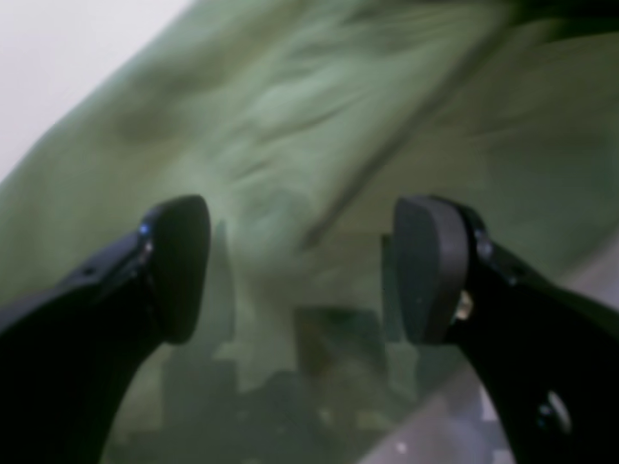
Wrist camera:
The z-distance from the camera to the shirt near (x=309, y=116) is 158 millimeters.
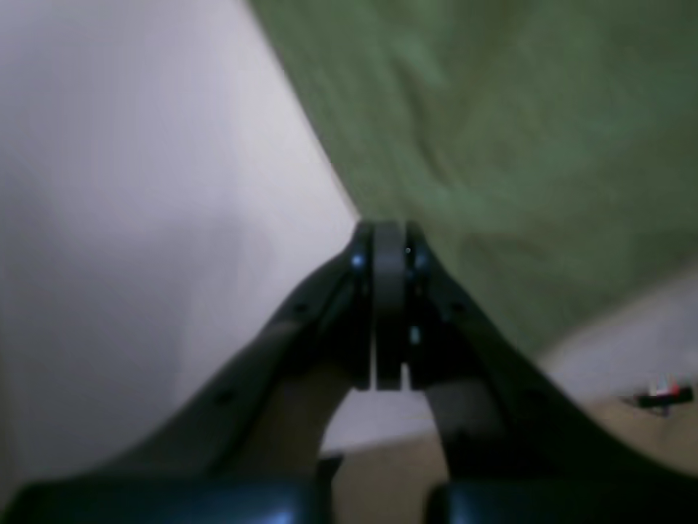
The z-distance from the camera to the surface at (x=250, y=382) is 66 millimeters.
